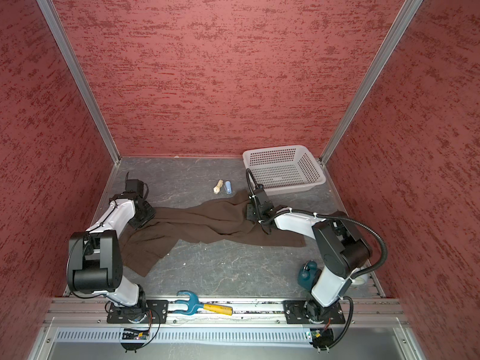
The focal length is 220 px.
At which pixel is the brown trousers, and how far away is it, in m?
(224, 218), 0.964 m
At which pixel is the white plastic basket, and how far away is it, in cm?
(281, 170), 117.9 cm
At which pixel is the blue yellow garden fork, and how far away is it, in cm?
(193, 301), 77.0 cm
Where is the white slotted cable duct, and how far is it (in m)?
(231, 336), 0.715 m
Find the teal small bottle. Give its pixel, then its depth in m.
(306, 276), 0.761 m
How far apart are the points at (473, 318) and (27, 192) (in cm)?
128.6
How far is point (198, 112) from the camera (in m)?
1.04
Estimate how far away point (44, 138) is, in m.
0.73
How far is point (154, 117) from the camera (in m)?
1.07
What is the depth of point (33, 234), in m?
0.68
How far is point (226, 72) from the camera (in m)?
0.89
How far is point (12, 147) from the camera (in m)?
0.61
